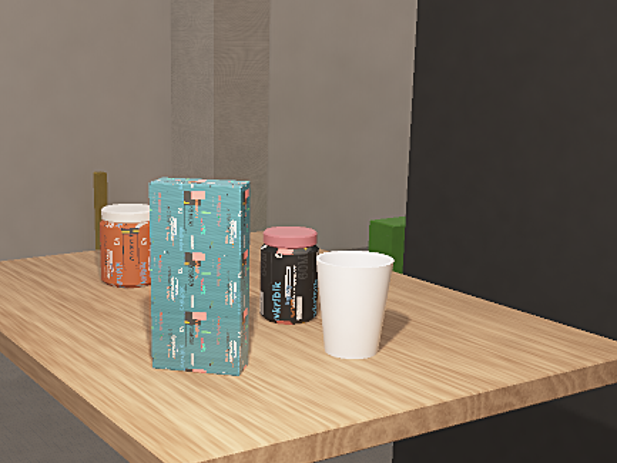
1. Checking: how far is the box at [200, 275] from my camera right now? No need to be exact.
93 centimetres.
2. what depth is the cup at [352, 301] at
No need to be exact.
98 centimetres.
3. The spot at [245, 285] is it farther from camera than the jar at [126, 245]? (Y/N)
N.
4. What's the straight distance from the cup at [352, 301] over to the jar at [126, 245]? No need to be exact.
39 centimetres.
